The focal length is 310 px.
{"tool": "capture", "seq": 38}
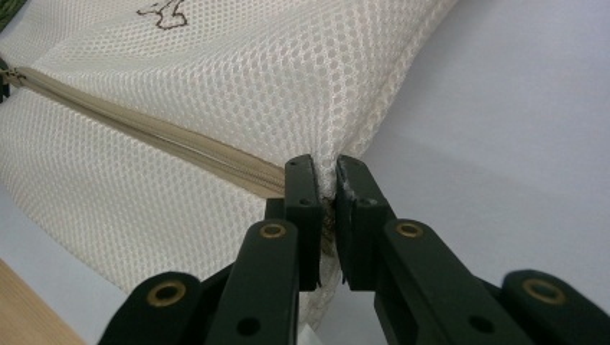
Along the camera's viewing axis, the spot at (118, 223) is 0.168 m out.
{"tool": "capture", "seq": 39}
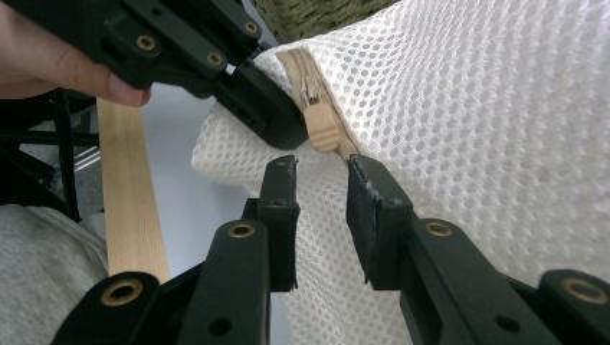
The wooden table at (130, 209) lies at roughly 0.234 m from the camera.
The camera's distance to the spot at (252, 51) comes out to 0.134 m.
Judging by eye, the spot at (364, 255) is 0.080 m from the camera.
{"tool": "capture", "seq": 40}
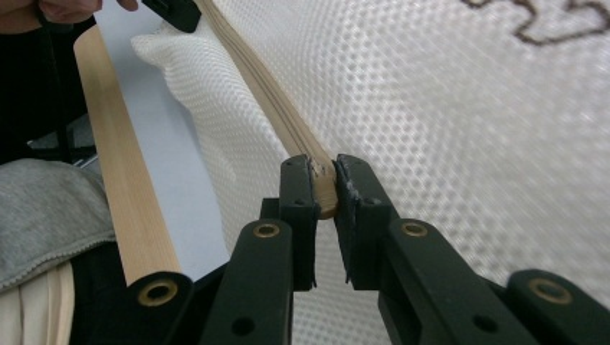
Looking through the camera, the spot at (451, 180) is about 0.117 m away.
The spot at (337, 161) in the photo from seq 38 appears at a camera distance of 0.106 m.
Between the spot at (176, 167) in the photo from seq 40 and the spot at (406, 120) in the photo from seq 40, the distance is 0.204 m.
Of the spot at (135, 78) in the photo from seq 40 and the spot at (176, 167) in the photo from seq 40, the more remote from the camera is the spot at (135, 78) in the photo from seq 40.
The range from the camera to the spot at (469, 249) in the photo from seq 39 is 0.062 m.
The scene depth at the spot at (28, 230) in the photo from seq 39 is 0.225 m.
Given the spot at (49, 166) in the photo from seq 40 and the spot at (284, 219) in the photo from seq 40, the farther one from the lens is the spot at (49, 166) in the photo from seq 40.
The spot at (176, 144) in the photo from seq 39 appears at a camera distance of 0.240 m.
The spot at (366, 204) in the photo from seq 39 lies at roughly 0.079 m from the camera.
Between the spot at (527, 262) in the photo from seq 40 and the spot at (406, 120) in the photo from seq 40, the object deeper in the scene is the spot at (406, 120) in the photo from seq 40.
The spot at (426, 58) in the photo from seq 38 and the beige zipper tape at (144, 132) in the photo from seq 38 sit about 0.159 m from each other.
